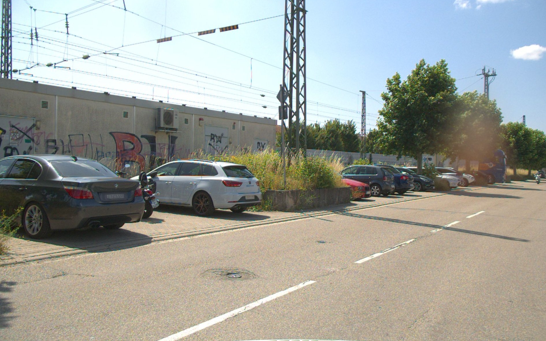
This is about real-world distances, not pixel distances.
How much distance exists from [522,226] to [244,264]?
9611mm

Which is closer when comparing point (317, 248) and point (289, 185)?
point (317, 248)

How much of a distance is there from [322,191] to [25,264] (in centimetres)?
1074

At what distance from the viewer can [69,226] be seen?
790cm

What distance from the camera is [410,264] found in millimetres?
7482

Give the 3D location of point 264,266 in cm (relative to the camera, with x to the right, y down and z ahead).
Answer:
(-12, 138, 701)

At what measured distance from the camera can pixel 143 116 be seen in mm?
17849

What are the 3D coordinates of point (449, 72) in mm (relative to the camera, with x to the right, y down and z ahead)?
(12440, -6566, 32610)

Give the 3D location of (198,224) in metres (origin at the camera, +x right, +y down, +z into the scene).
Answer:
(-1.74, 1.21, 10.95)

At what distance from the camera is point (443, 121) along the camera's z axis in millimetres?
31003

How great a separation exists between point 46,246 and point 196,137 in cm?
1276

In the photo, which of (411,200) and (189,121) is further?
(411,200)

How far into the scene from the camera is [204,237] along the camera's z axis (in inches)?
374

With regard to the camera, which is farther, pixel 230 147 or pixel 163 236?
pixel 230 147

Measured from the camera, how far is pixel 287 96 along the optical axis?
17.0m

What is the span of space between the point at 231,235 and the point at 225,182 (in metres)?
2.46

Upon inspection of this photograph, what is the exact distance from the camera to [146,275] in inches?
249

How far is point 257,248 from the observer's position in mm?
8486

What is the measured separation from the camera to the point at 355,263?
747 centimetres

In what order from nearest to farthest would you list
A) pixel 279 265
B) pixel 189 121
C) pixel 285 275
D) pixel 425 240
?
pixel 285 275, pixel 279 265, pixel 425 240, pixel 189 121

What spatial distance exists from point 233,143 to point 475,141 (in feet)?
101

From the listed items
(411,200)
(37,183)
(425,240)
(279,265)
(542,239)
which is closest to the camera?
(279,265)

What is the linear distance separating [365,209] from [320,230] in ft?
20.0
